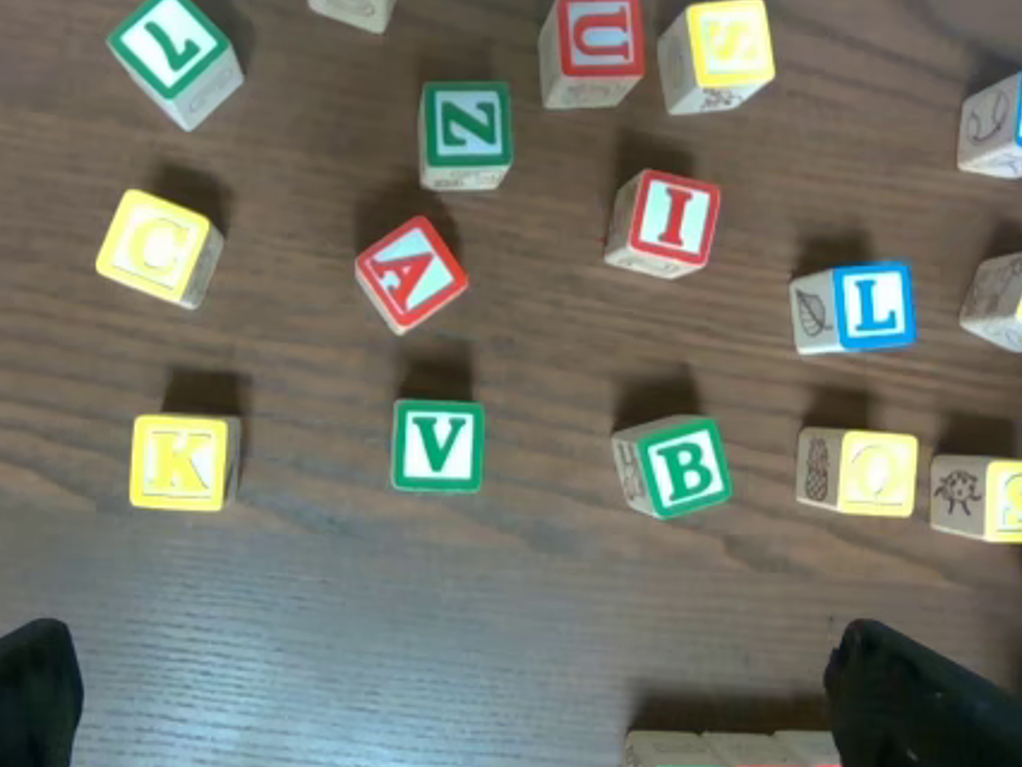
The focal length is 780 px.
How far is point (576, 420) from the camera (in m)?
0.300
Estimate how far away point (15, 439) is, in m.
0.279
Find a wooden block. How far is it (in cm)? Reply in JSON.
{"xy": [716, 41], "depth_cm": 27.6}
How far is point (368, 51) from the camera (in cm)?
29.3
